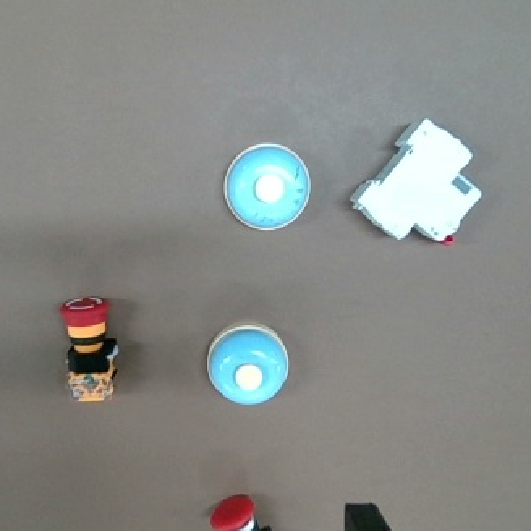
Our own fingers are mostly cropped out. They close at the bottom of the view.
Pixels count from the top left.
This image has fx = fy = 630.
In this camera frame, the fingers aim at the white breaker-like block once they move up.
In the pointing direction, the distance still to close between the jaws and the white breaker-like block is 288 millimeters.
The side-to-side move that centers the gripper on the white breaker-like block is 169 millimeters to the right.
